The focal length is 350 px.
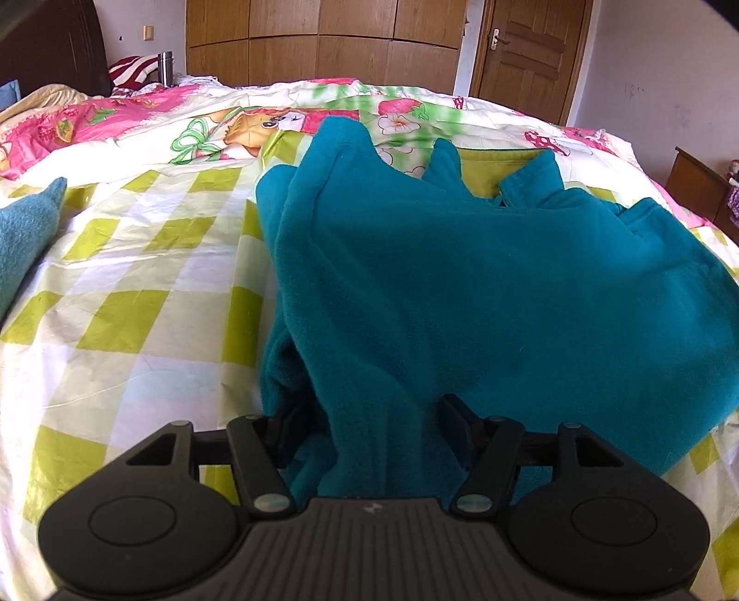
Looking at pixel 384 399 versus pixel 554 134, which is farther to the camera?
pixel 554 134

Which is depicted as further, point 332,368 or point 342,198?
point 342,198

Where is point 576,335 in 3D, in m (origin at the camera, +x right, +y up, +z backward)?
(0.108, -0.007, -0.162)

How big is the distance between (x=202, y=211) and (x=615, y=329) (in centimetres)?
34.6

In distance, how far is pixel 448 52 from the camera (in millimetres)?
1560

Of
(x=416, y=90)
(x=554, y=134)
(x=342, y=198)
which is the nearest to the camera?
(x=342, y=198)

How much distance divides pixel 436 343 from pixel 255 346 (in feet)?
0.29

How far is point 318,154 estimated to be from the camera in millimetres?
199

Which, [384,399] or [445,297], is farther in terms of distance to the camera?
[445,297]

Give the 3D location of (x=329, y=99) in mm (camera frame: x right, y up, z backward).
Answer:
(-92, 467, -614)

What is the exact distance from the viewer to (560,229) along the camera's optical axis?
0.659 ft

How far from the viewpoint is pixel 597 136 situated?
0.78 meters

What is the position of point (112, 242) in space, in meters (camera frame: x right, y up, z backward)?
(-0.243, 0.074, -0.247)

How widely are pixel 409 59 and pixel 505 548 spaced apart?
7.318ft

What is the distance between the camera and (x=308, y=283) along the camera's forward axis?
0.14 metres

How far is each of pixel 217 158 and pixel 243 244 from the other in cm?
25.9

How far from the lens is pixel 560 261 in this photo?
0.613 ft

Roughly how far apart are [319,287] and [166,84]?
1488mm

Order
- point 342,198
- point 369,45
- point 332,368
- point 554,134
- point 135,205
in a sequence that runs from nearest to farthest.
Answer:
point 332,368, point 342,198, point 135,205, point 554,134, point 369,45

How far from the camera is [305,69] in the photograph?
5.274 ft

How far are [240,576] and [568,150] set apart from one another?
624 mm

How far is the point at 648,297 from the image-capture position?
17.4 centimetres

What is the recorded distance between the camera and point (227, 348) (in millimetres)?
158
